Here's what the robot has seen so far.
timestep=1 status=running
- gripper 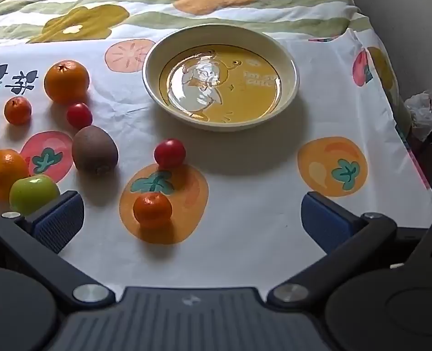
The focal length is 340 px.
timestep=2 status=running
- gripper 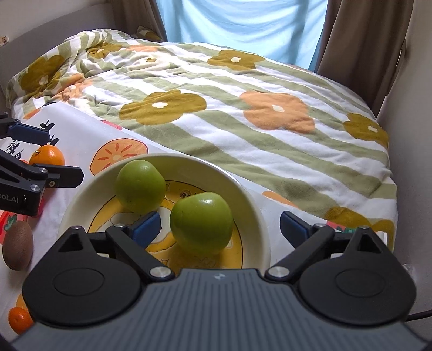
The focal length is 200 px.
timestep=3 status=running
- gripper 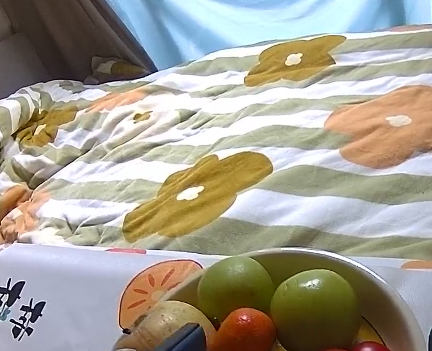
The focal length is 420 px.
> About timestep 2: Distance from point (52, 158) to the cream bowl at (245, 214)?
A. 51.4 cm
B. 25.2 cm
B
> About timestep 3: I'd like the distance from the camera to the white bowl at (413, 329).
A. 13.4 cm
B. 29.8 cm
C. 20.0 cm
C
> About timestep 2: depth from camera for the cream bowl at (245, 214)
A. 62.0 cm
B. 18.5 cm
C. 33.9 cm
B
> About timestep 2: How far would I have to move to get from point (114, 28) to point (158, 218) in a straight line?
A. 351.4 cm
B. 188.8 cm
B
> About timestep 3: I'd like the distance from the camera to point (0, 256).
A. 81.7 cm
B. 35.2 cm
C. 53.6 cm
C
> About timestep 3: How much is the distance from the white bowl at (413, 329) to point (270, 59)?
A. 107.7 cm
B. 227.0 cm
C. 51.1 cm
A
